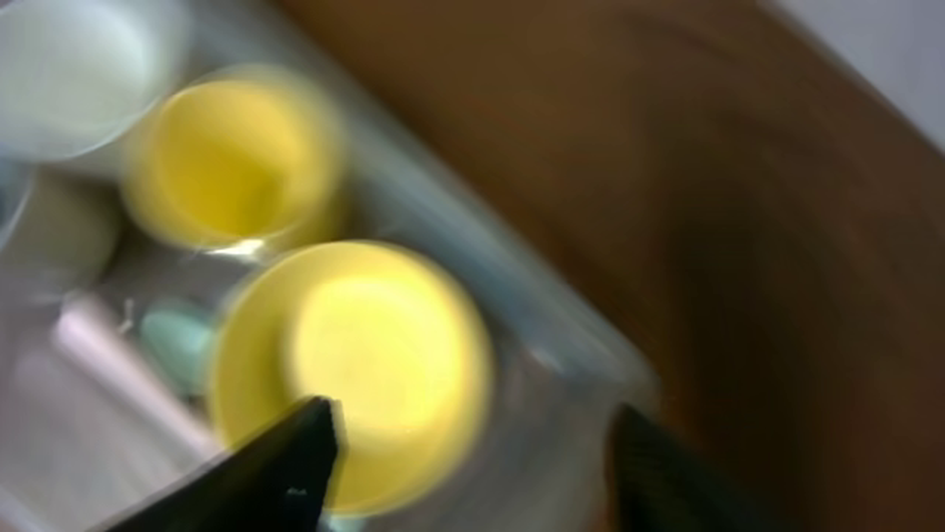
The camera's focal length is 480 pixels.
how much do we translate the arm in the plane perpendicular to the gripper's axis to target the yellow bowl at (231, 183)
Answer in cm. No need to be exact.
Answer:
left: 11, up: 1
From the tips of the fingers, how far forward along the approach axis is the yellow bowl at (231, 183) (cm)? No need to be exact. Number only.
Answer:
15
